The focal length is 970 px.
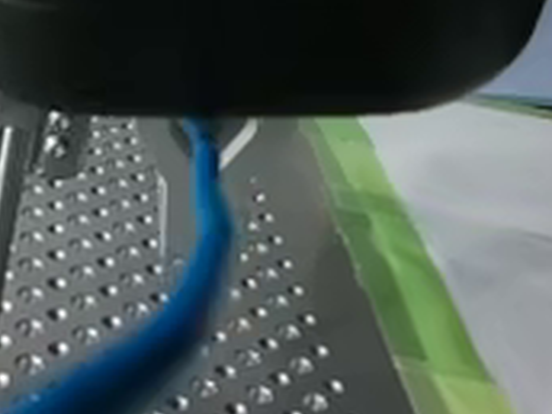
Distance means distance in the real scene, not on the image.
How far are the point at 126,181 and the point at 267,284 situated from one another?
90 mm

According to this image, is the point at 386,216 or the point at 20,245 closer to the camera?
the point at 20,245

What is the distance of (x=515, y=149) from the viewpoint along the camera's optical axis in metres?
0.663

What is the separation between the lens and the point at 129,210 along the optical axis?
426 mm

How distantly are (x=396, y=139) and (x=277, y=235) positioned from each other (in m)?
0.185

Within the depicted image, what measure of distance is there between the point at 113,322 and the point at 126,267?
0.038m

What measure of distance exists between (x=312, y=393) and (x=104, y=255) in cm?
10.1

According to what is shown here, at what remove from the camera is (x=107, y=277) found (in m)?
0.374

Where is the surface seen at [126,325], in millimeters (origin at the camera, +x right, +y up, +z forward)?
(-54, -43, 350)

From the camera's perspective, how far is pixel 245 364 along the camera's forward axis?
35.6 centimetres

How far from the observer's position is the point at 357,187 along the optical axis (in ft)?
1.714

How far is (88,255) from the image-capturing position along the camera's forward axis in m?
0.384

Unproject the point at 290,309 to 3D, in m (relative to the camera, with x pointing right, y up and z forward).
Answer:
(0.006, -0.041, 0.394)

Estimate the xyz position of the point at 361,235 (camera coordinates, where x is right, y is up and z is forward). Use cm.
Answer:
(4.0, -1.4, 47.2)

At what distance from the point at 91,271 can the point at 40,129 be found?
17.8cm

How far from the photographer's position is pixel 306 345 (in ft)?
1.233

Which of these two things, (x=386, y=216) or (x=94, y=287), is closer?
(x=94, y=287)

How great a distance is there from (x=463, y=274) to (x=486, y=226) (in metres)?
0.071

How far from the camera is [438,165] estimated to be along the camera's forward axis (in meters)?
0.594

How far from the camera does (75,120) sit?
20.1 centimetres
